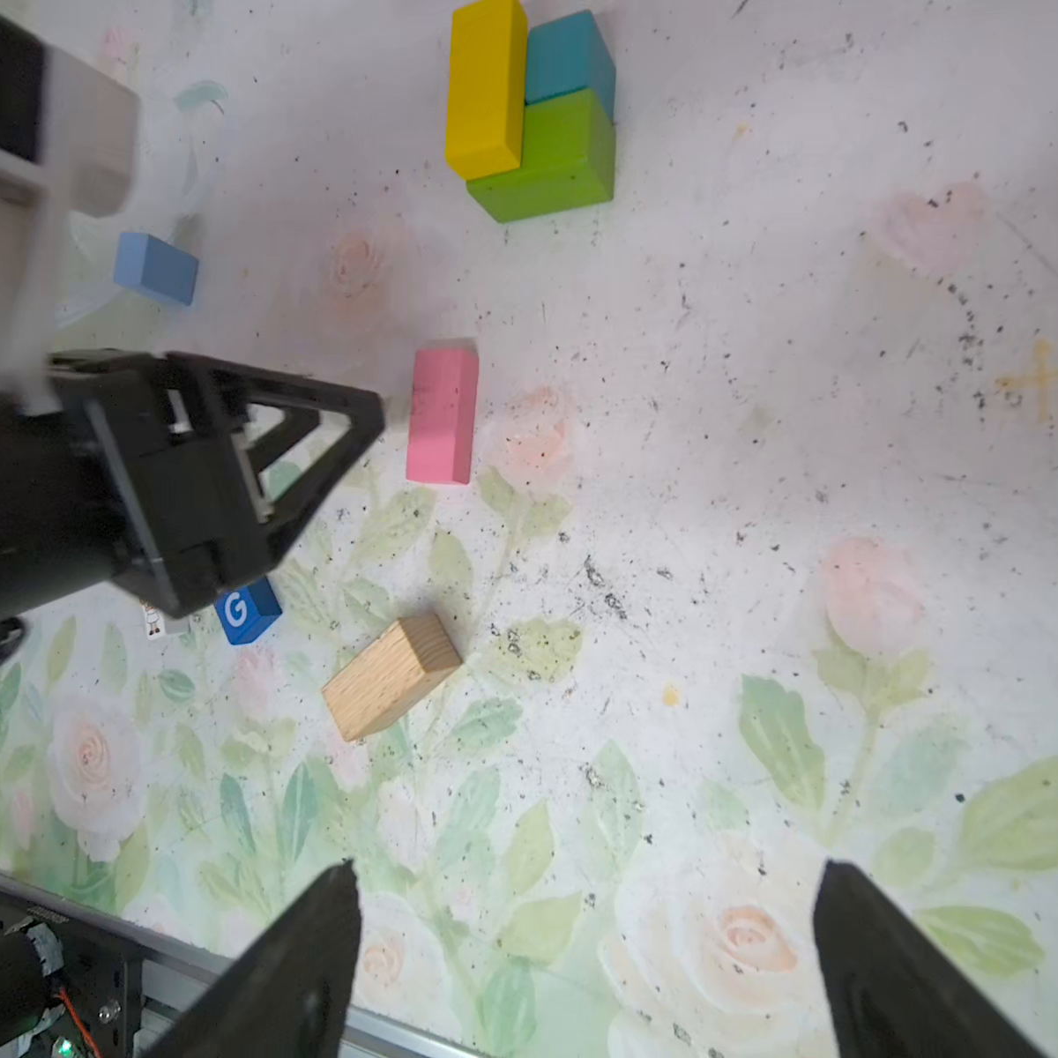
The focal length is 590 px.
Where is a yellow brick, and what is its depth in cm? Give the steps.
Location: (478, 71)
Edges: (449, 88), (524, 92)
Size in pixels = sqrt((524 - 449)^2 + (92 - 88)^2) = 75 px
True size: about 3.2 cm
Depth = focal length * true size / size in pixels = 590 * 3.2 / 75 = 25.2 cm
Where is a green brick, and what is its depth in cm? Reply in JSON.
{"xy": [566, 174], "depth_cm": 25.1}
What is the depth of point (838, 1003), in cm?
8.4
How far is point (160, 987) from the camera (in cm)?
38.3
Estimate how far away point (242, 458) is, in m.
0.18
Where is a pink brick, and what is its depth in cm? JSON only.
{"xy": [449, 368], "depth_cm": 28.6}
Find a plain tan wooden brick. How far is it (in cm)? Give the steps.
Location: (407, 663)
Edges: (336, 723), (444, 629)
Size in pixels = sqrt((444 - 336)^2 + (723 - 629)^2) = 143 px
True size: about 6.7 cm
Depth = focal length * true size / size in pixels = 590 * 6.7 / 143 = 27.6 cm
